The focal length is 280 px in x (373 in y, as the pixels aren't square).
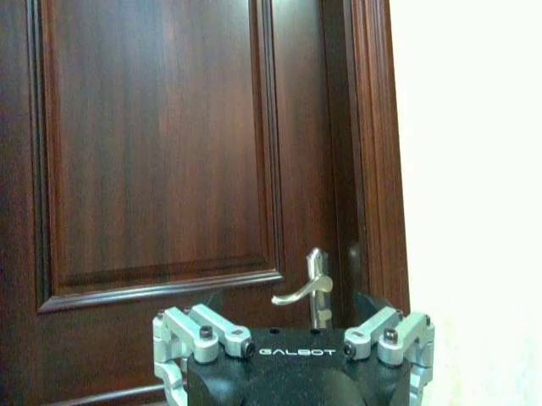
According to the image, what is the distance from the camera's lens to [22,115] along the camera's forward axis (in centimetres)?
48.1

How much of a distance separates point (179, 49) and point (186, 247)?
0.287m

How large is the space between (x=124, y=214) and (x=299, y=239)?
0.328 meters

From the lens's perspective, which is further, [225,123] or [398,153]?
[225,123]

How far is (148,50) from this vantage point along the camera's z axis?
0.523 metres

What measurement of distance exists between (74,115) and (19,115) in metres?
0.085

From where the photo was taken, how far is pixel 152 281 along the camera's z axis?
0.503 metres

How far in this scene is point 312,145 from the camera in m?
0.561

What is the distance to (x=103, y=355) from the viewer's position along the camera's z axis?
1.581ft

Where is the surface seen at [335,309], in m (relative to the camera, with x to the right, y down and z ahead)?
(0.118, 0.155, 0.544)

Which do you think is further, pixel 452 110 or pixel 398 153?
pixel 452 110

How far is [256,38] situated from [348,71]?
19.8 centimetres

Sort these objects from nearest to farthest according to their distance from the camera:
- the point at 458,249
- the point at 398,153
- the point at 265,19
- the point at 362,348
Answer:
the point at 362,348 → the point at 398,153 → the point at 458,249 → the point at 265,19

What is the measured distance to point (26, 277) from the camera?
468 mm

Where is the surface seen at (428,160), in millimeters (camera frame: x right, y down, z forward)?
(276, -60, 497)

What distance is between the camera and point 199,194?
1.717 feet

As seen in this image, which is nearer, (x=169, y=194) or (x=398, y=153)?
(x=398, y=153)

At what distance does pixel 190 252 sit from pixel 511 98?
65.4 centimetres

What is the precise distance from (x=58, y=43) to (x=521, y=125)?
0.875 meters

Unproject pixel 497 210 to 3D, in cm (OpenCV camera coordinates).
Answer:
(41.4, 0.8, 51.4)

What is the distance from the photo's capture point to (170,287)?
50.6 cm

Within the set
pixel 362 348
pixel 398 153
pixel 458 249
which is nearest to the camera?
pixel 362 348

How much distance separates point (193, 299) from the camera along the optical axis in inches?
20.07
